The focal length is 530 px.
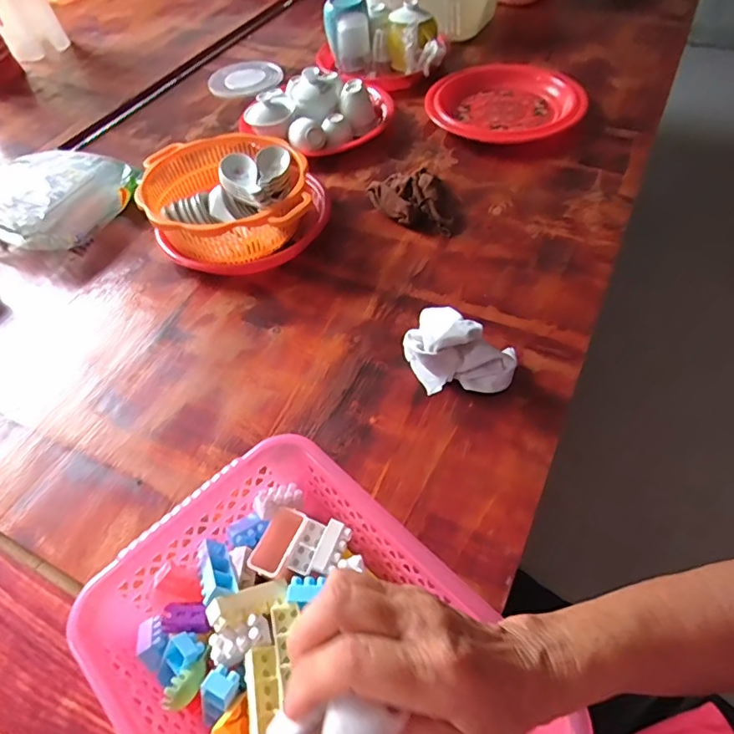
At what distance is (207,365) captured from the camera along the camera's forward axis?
0.597m

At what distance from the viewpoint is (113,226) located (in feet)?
2.625

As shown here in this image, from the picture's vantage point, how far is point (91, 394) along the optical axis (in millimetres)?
584

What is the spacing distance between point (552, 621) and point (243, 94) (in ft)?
3.416

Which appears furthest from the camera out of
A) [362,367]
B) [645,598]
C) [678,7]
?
[678,7]

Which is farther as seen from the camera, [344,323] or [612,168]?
[612,168]

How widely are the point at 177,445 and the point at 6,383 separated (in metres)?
0.247

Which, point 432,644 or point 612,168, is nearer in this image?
point 432,644

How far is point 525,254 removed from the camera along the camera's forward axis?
661mm

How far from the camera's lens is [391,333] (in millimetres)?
609

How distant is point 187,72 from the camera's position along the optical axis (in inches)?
42.48

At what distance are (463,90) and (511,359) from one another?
2.144 ft

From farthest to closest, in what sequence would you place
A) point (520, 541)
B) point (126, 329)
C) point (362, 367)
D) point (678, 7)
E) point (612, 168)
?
point (678, 7), point (612, 168), point (126, 329), point (362, 367), point (520, 541)

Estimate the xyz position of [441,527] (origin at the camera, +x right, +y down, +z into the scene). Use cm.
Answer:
(6.6, 14.2, 46.3)

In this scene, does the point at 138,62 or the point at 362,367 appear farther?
the point at 138,62

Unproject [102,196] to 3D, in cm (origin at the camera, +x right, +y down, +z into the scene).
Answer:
(-38.4, -24.8, 76.2)

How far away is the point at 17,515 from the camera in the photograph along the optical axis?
1.632 feet

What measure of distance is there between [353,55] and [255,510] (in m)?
0.877

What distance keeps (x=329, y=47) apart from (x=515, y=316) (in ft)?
2.365

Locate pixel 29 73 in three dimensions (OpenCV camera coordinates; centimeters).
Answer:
(-71.2, -62.0, 110.9)

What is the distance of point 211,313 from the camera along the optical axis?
645mm

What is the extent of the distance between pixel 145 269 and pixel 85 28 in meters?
0.917

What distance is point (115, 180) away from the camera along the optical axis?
2.546 feet
